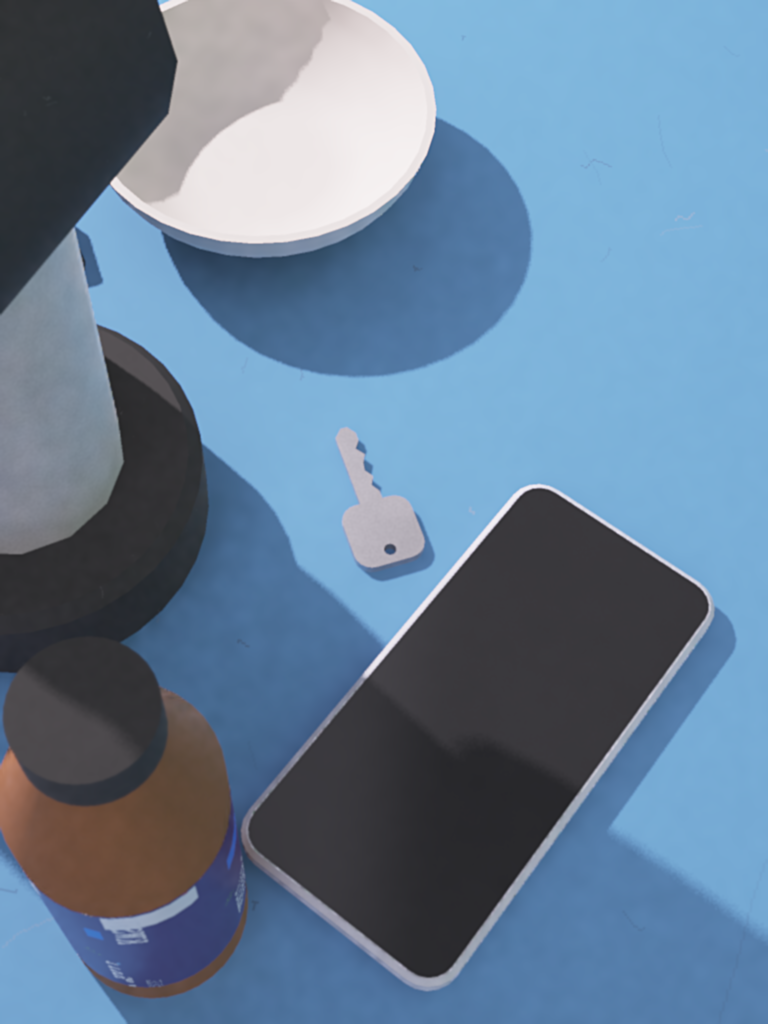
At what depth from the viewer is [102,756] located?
27.5cm

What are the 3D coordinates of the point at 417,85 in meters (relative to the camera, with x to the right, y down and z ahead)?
(0.012, -0.151, 0.521)

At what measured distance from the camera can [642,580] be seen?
45.4cm

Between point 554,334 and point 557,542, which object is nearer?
point 557,542

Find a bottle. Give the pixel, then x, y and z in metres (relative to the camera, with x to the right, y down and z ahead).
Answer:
(122, 817), at (-0.052, 0.061, 0.292)

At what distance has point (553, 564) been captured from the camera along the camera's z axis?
1.496ft

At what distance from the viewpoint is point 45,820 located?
29.5 cm

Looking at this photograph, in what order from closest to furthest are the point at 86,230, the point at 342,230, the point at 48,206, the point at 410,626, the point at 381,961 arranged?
the point at 48,206 < the point at 381,961 < the point at 410,626 < the point at 342,230 < the point at 86,230

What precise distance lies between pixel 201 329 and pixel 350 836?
0.187 meters

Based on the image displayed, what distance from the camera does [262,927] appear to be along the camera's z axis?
16.02 inches

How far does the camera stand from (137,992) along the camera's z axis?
0.391 metres

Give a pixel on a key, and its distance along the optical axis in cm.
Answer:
[376, 516], 46.8 cm

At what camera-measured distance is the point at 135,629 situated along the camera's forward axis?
44.3 cm

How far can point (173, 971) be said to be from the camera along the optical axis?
0.373m

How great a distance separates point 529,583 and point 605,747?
0.185 feet

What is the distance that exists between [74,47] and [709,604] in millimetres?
255

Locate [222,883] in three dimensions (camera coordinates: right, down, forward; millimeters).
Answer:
(-38, 88, 347)

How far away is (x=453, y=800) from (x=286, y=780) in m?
0.048

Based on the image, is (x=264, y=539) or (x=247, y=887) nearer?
(x=247, y=887)
